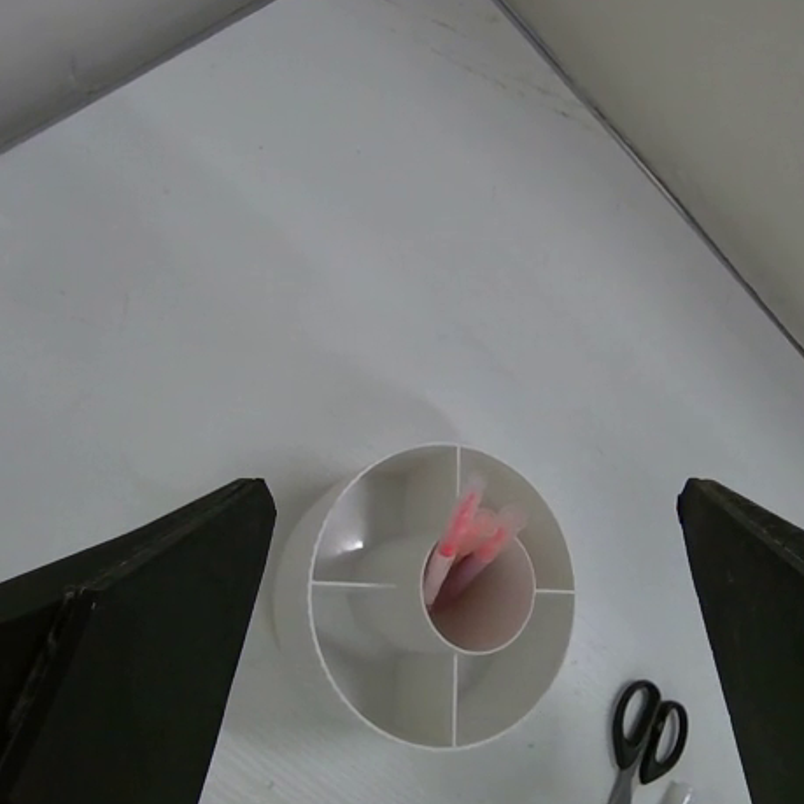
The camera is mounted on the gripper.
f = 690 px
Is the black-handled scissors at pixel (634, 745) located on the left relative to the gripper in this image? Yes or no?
No
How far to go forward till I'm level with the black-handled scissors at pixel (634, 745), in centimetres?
~4.1 centimetres
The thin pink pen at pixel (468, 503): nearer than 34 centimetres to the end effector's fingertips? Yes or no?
Yes
